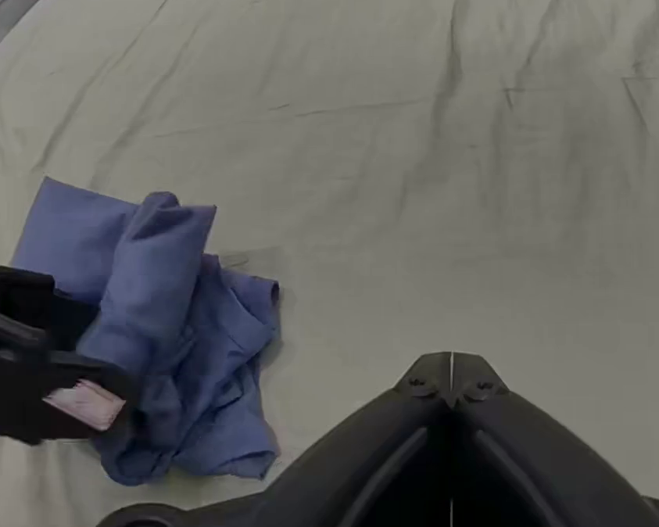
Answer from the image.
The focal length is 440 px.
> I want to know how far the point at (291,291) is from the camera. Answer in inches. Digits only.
11.0
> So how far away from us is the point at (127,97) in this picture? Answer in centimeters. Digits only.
48.0
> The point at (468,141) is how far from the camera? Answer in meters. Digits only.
0.282
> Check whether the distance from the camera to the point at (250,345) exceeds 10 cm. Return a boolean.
true
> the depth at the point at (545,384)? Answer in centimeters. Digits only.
20.0
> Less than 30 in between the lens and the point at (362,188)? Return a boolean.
true
